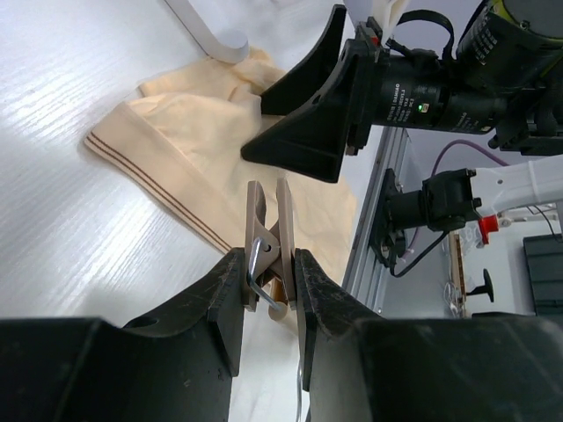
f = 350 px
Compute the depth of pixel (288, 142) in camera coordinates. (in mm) I'd say 269 mm.
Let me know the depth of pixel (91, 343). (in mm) Close to 36 mm.
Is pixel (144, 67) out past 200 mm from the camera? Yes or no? Yes
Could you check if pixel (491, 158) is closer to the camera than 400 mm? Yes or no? No
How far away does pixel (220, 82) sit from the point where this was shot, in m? About 0.313 m from the camera.
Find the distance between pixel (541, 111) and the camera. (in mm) Maybe 257 mm.
